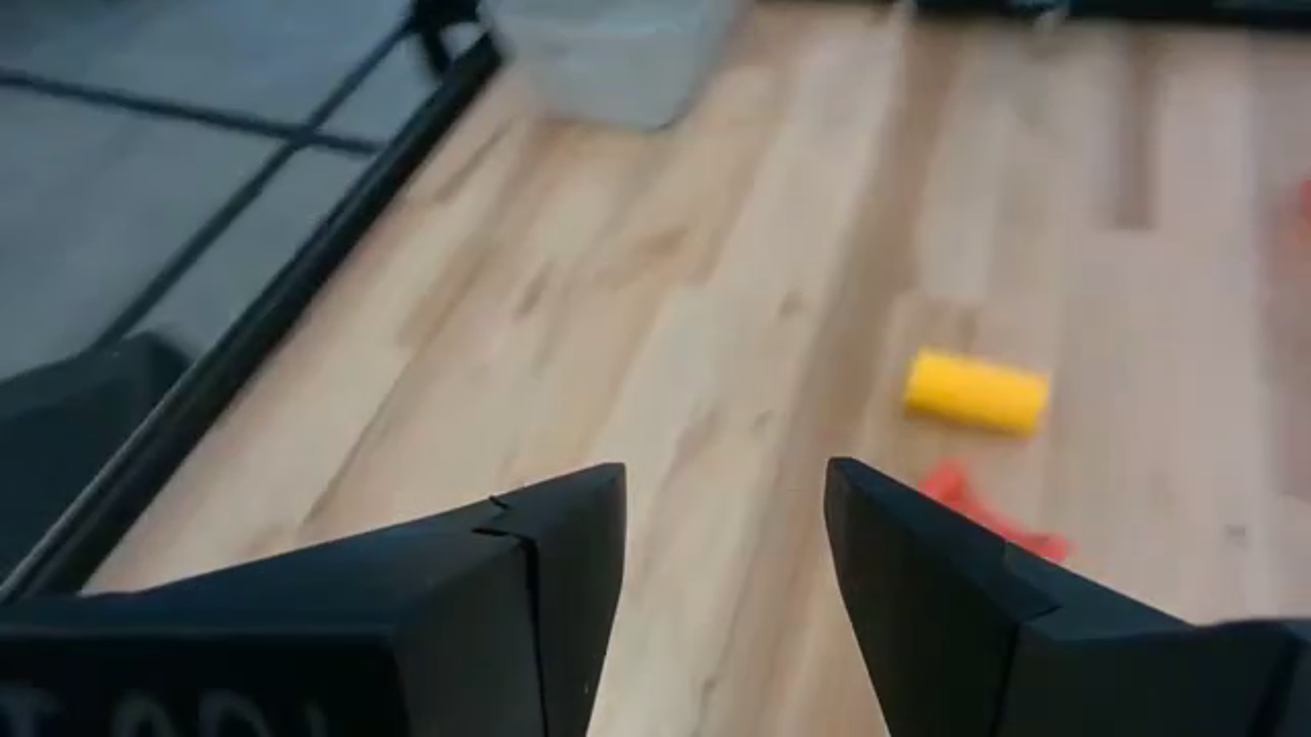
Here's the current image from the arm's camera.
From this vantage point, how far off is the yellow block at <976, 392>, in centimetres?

32.0

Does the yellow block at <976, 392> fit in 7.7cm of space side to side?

Yep

